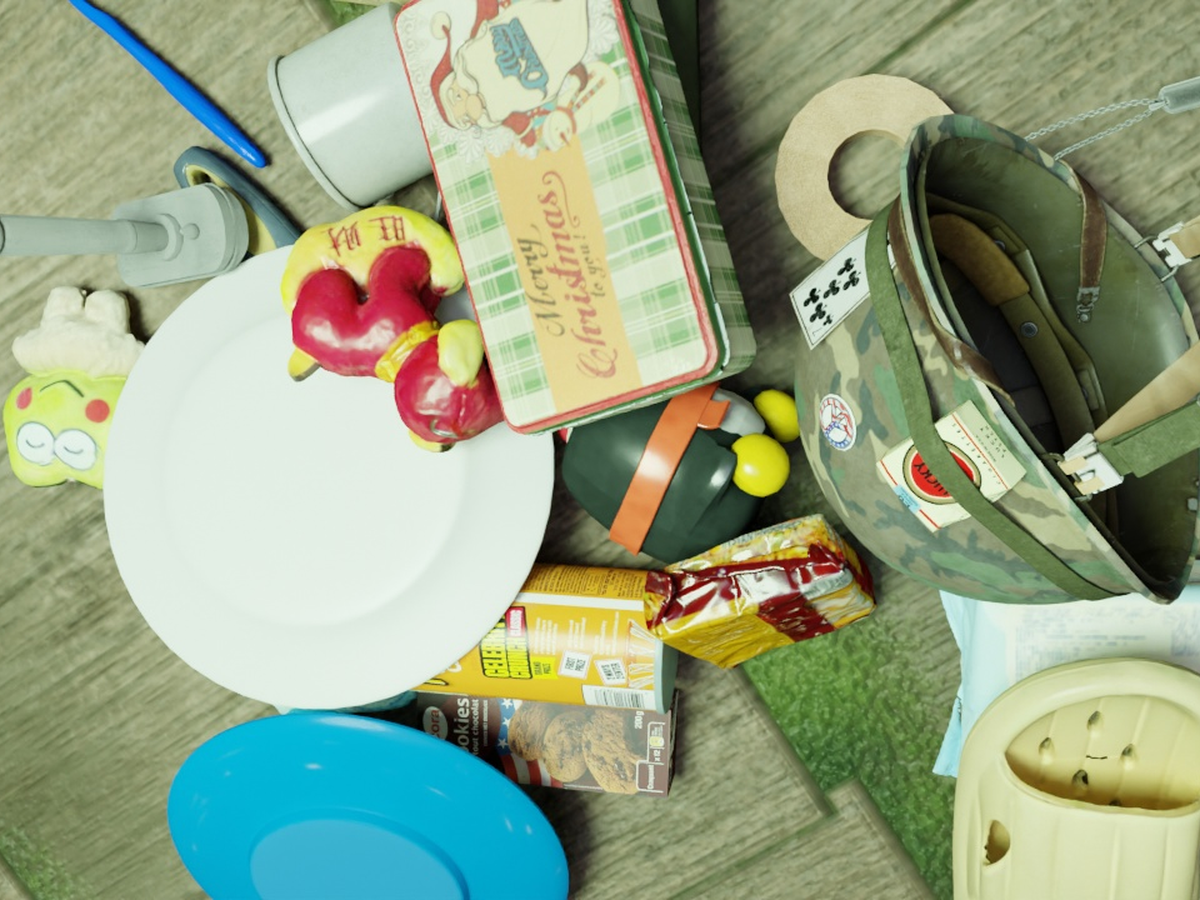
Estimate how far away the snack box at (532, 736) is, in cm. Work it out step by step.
Endpoints: (420, 727), (677, 723)
True span ≈ 14.3 cm
Apparent span = √((677 − 420)² + (727 − 723)²) = 257 px
Focal length ≈ 1150 px
Distance = focal length × true span / apparent span = 1150 × 14.3 / 257 = 64.0 cm
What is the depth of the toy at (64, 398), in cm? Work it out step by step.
Endpoints: (94, 291), (36, 487)
True span ≈ 11.4 cm
Apparent span = √((94 − 36)² + (487 − 291)²) = 204 px
Distance = focal length × true span / apparent span = 1150 × 11.4 / 204 = 64.3 cm
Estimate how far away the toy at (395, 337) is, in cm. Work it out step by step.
Endpoints: (415, 210), (416, 446)
True span ≈ 11.2 cm
Apparent span = √((416 − 415)² + (446 − 210)²) = 236 px
Distance = focal length × true span / apparent span = 1150 × 11.2 / 236 = 54.6 cm
